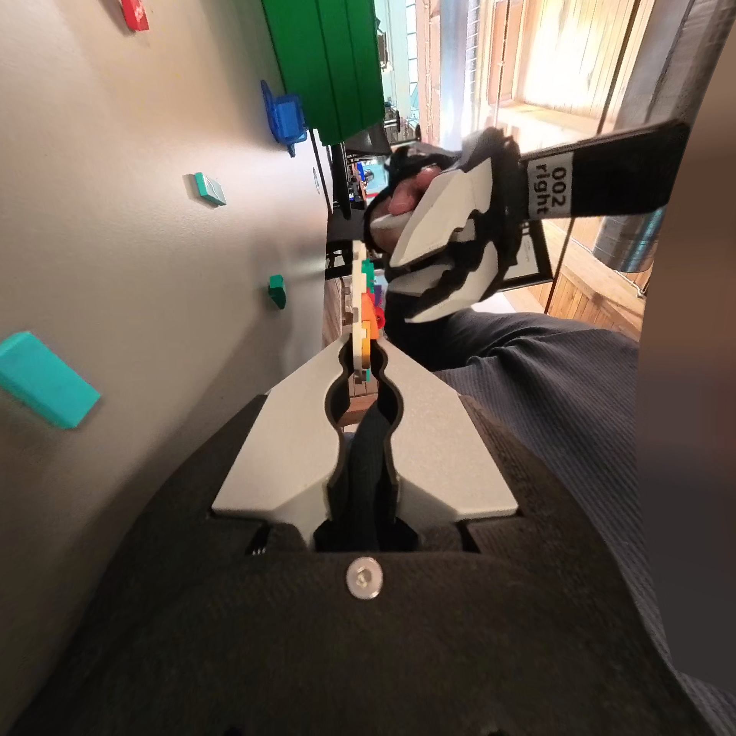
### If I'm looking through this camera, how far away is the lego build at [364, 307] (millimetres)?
approx. 116mm

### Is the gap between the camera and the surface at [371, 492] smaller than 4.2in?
no

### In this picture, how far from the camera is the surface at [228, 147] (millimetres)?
approx. 153mm

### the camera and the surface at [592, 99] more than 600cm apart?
no

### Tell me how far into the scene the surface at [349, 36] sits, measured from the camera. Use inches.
approx. 11.7in

